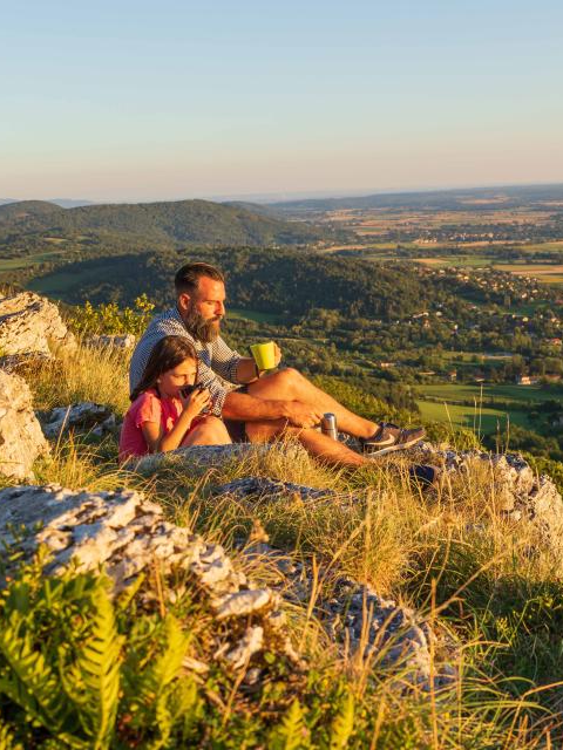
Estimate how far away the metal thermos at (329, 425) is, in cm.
526.2
